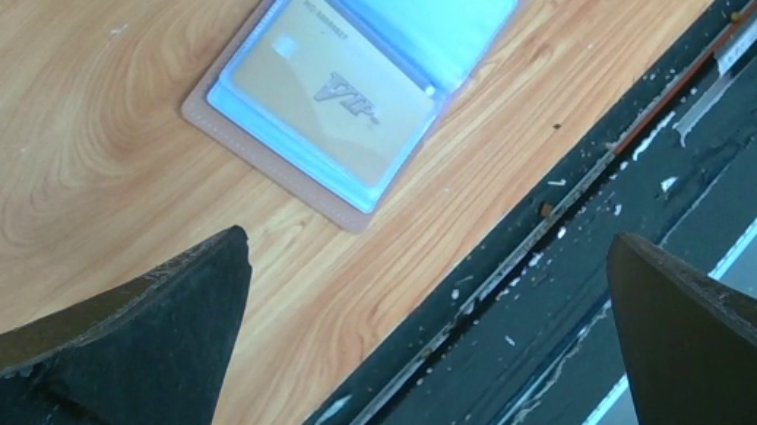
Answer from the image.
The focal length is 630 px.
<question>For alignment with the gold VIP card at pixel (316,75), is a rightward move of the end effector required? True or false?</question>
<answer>False</answer>
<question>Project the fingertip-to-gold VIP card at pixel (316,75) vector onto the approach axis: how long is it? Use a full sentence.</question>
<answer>Depth-wise, along the approach, the gold VIP card at pixel (316,75) lies in front of the fingers by 0.133 meters.</answer>
